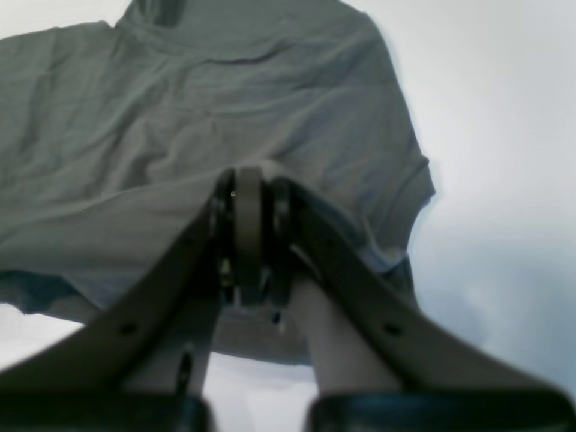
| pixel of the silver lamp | no silver lamp in view |
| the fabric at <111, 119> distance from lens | 10.4 inches |
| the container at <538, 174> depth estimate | no container in this image |
